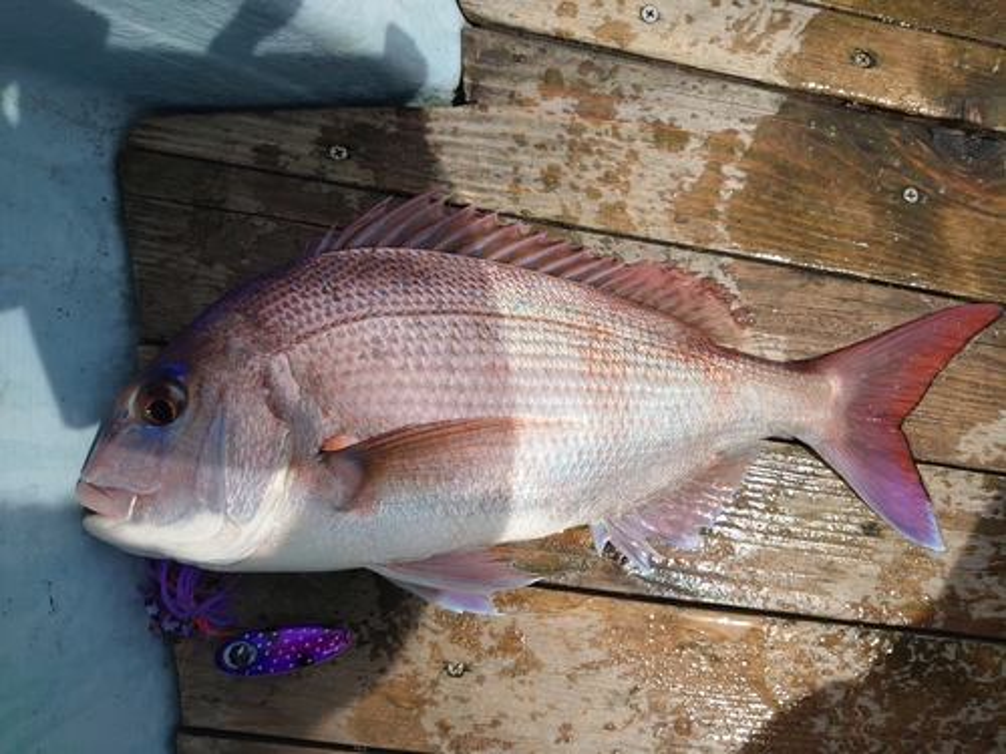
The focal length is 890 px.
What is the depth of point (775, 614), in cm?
52.6
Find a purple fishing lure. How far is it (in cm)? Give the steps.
Pixel: (282, 648)
Opposite edges: (216, 660), (351, 636)
Size in pixels = √((351 − 216)² + (660 − 636)²) = 137 px
True size ≈ 7.4 cm
Depth = focal length × true size / size in pixels = 890 × 7.4 / 137 = 48.1 cm
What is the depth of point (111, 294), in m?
0.472
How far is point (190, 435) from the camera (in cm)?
37.4
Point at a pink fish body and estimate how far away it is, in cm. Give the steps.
Pixel: (481, 413)
Opposite edges: (95, 445), (996, 316)
Size in pixels = √((996 − 95)² + (445 − 316)²) = 910 px
True size ≈ 42.4 cm
Depth = focal length × true size / size in pixels = 890 × 42.4 / 910 = 41.5 cm
